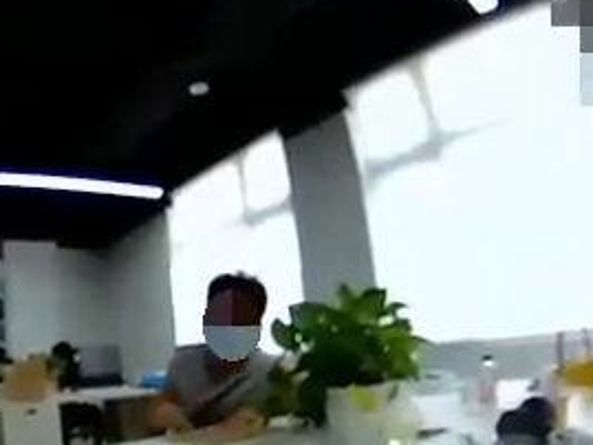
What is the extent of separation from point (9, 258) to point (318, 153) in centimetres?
372.0

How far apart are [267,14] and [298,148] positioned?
4.014ft

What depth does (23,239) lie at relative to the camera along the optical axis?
482.3 cm

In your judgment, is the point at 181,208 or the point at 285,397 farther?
the point at 181,208

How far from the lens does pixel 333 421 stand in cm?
103.6

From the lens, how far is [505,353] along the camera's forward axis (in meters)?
2.394

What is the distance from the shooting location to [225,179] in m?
4.298

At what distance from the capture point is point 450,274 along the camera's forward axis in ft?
8.983

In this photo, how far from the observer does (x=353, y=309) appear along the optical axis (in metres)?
1.108

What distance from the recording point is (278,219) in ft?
12.485

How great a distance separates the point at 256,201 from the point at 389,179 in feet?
4.336

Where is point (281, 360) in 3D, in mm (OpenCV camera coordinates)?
(-33, 342, 1127)

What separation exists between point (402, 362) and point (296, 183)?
261.3 centimetres

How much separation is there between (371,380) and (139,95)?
9.243ft

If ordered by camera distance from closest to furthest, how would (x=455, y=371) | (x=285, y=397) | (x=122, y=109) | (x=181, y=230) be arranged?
(x=285, y=397) → (x=455, y=371) → (x=122, y=109) → (x=181, y=230)

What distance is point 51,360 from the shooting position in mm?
2767

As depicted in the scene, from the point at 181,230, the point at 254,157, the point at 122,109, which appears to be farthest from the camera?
the point at 181,230

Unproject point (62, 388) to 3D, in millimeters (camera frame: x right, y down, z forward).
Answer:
(-1729, 1222, 2962)

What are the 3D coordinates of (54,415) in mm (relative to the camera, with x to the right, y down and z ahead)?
(-1500, 1191, 2416)

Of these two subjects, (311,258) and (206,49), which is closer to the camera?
(206,49)

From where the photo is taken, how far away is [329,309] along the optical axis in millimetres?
1109

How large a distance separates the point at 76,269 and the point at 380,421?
514.9 cm

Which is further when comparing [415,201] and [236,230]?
[236,230]
